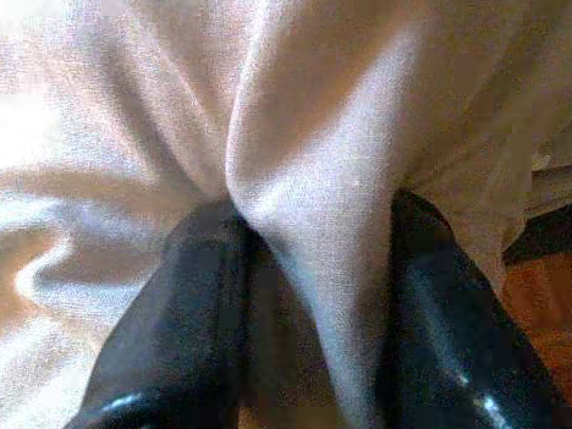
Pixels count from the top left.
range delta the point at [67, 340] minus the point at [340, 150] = 3.1 cm
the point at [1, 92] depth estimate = 9.0 cm
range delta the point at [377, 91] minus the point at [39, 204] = -2.7 cm
